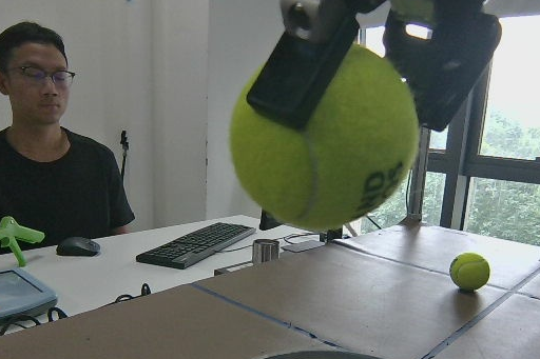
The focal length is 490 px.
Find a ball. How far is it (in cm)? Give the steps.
Position in the image: (468, 270)
Edges: (449, 272), (489, 272)
Size in the image = 489 − 449 = 40 px
Real size ≈ 6.5 cm
Distance = focal length × real size ÷ size in the image = 490 × 6.5 ÷ 40 = 79.6 cm
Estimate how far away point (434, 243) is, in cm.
117.9
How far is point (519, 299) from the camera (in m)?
0.833
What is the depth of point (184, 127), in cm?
249.0
